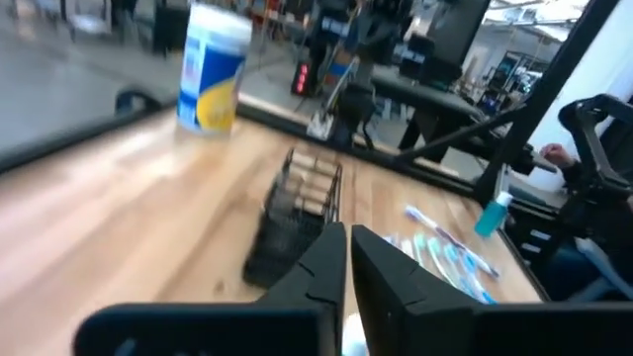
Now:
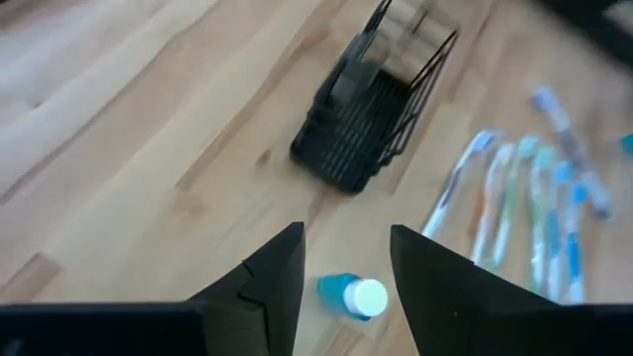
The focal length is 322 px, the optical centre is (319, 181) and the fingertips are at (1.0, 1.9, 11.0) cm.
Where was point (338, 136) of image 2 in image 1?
[280, 251]
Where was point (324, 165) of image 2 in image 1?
[273, 276]
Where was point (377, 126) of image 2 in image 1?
[308, 238]
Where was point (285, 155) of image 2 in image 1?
[238, 280]
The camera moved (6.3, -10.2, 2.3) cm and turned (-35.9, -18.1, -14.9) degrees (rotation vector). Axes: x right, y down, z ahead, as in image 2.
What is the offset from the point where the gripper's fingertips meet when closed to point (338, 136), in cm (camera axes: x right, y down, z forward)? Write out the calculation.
Match in image 1: (280, 251)
Lens distortion: small
Without the rotation = (280, 251) rotated by (35.9, 18.1, 14.9) degrees = (397, 41)
Disparity in y = 41 − 136 = -95 px
Pixels from centre = 41 − 181 = -140 px
Depth = (focal length × move down − pixels from centre × move ahead) ÷ disparity = (322 × (-10.2) − (-140) × 2.3) ÷ (-95) = (-3284.4 − (-322)) ÷ (-95) = -2962.4 ÷ (-95) = 31.2 cm
Right of the camera = (x − centre x) × depth ÷ focal length = (338 − 319) × 31.2 ÷ 322 = 1.8 cm
Down from the camera = (y − centre y) × depth ÷ focal length = (136 − 181) × 31.2 ÷ 322 = -4.4 cm
From the fingertips = (right, down, depth) − fingertips = (1.8, -4.4, 31.2) − (1.0, 1.9, 11.0) = (0.8, -6.3, 20.2) cm
Between the fingers? no
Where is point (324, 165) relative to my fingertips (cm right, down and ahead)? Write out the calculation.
Match in image 1: (273, 276)
Lens distortion: small
Without the rotation = (273, 276) rotated by (35.9, 18.1, 14.9) degrees = (382, 66)
Disparity in y = 66 − 165 = -99 px
Pixels from centre = 66 − 181 = -115 px
Depth = (focal length × move down − pixels from centre × move ahead) ÷ disparity = (322 × (-10.2) − (-115) × 2.3) ÷ (-99) = (-3284.4 − (-264.5)) ÷ (-99) = -3019.9 ÷ (-99) = 30.5 cm
Right of the camera = (x − centre x) × depth ÷ focal length = (324 − 319) × 30.5 ÷ 322 = 0.5 cm
Down from the camera = (y − centre y) × depth ÷ focal length = (165 − 181) × 30.5 ÷ 322 = -1.5 cm
From the fingertips = (right, down, depth) − fingertips = (0.5, -1.5, 30.5) − (1.0, 1.9, 11.0) = (-0.5, -3.4, 19.5) cm
Between the fingers? no
